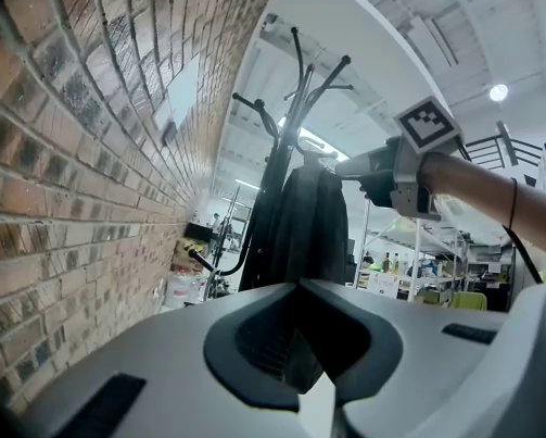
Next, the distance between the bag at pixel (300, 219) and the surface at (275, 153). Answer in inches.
roughly 8.5 in
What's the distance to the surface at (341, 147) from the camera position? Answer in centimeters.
roughly 234.1 cm
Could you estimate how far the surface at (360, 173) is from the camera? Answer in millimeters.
roughly 220 mm
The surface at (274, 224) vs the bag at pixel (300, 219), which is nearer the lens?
the bag at pixel (300, 219)
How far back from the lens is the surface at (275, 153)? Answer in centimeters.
roughly 37.9 cm
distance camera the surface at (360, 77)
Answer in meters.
roughly 1.155 m
